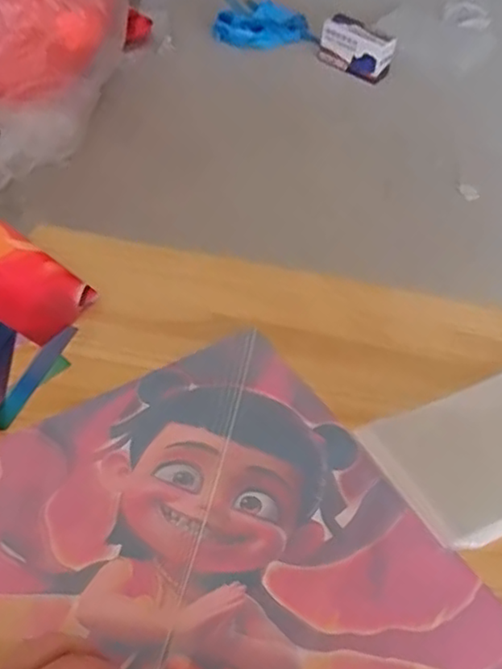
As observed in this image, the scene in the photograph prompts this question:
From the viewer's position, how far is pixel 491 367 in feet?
2.278

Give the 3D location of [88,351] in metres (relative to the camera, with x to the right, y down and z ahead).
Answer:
(-0.172, 0.025, 0.682)

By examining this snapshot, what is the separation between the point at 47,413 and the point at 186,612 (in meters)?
0.248

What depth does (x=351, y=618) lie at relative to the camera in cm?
49.8

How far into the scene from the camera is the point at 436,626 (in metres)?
0.498

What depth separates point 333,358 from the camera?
70.7cm

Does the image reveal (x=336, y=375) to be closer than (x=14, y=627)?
No

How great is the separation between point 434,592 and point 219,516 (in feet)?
0.650

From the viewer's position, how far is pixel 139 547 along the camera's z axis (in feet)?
1.737

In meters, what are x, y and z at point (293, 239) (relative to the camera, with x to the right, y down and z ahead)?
(0.108, -0.221, 1.812)

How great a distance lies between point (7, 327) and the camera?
2.248ft

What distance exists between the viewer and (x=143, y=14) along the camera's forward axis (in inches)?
85.64

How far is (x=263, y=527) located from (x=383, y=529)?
0.358 feet

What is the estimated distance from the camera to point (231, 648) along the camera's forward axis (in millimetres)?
462

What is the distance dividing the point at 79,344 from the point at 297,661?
0.396 m

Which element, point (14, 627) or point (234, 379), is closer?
point (14, 627)

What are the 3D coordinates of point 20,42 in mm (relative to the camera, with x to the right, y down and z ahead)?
(-535, -635, 1655)

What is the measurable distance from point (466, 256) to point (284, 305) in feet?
3.397

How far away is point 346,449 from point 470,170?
55.24 inches

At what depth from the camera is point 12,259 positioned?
0.735 meters
